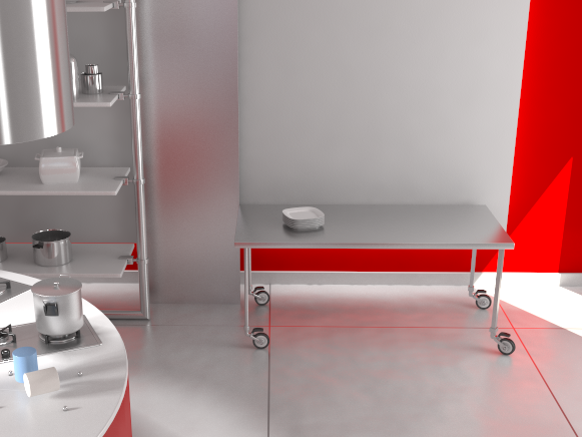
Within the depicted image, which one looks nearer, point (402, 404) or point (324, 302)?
point (402, 404)

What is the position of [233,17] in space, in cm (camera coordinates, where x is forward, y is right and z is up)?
(526, -34, 118)

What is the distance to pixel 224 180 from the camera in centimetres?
557

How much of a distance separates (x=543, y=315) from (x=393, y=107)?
163cm

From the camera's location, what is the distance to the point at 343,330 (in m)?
5.47

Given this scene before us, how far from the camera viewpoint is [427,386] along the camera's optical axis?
15.8 feet

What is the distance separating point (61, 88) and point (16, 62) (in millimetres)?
226

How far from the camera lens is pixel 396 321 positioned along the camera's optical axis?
18.4 ft

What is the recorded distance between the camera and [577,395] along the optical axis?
4.76 metres

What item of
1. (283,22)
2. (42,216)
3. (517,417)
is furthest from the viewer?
(42,216)

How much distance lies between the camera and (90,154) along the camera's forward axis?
5.57m

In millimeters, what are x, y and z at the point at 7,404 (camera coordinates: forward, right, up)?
(2845, -932, -611)

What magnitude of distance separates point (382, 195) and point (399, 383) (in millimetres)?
1336

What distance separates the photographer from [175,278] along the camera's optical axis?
18.9 ft

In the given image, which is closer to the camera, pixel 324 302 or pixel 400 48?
pixel 400 48

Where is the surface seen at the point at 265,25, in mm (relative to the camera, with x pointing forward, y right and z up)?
(5346, -152, 1145)

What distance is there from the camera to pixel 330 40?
17.7 feet

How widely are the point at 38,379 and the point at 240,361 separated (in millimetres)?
2307

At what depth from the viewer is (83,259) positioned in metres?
5.43

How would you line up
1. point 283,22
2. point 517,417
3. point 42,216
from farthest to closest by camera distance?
point 42,216 > point 283,22 > point 517,417

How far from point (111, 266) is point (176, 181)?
2.23ft

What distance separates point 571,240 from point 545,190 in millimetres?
405
